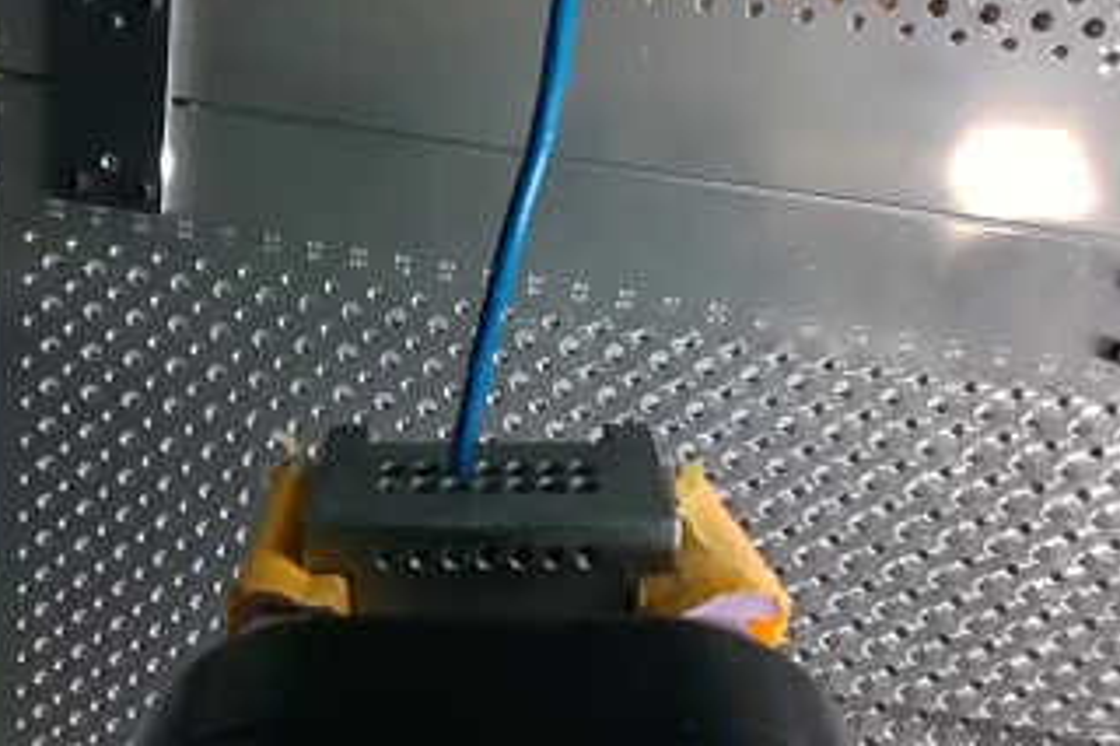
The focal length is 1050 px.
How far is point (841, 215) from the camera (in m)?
0.441
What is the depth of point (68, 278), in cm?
48.8
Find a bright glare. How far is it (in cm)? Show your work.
Pixel: (1023, 173)
Endpoints: (950, 167), (1093, 176)
Size in the image = sqrt((1093 - 950)**2 + (176 - 167)**2) = 143 px
Physical size ~ 5.6 cm
Distance from the camera = focal length * physical size / size in the image = 1050 * 5.6 / 143 = 41.1 cm
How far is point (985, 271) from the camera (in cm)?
44.1
